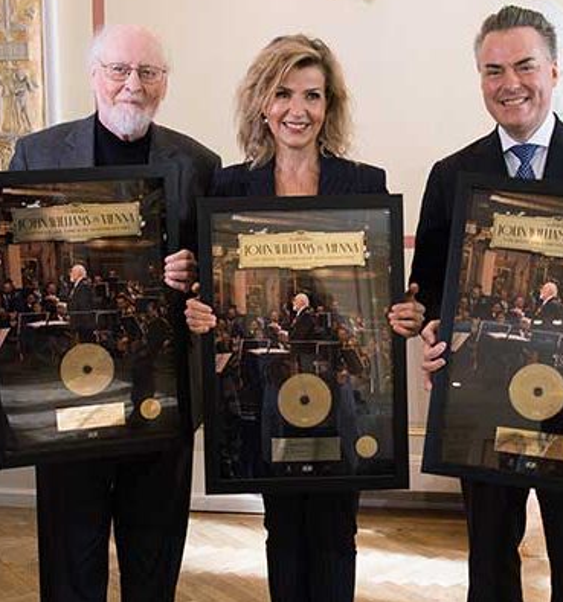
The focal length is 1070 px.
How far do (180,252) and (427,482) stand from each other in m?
2.17

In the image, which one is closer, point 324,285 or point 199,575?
point 324,285

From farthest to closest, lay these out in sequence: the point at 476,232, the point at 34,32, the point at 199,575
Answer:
the point at 34,32, the point at 199,575, the point at 476,232

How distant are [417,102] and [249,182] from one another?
6.13ft

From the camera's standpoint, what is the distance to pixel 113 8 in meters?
4.05

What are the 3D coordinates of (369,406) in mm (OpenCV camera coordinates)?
(175, 209, 2105)

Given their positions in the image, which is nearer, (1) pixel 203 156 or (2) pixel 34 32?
(1) pixel 203 156

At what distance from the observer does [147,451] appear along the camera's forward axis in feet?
7.19

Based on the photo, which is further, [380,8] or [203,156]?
[380,8]

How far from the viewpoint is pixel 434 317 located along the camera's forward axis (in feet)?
7.40

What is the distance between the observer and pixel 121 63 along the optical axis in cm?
222

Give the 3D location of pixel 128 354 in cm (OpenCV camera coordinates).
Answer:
(-31, 11, 217)

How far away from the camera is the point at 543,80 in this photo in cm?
210

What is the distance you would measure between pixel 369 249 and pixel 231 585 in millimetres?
1601

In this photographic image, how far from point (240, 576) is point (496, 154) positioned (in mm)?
1775

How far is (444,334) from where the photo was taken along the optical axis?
2057 millimetres

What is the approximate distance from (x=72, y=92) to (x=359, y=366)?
2.39 metres

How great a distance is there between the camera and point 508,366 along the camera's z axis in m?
2.04

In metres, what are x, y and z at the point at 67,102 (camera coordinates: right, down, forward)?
(-0.80, -0.74, 4.09)

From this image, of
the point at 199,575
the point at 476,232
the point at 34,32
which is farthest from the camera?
the point at 34,32

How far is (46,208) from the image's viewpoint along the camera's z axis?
2099 millimetres

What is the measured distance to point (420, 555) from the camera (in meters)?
3.55

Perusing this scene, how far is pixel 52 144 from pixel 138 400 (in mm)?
567
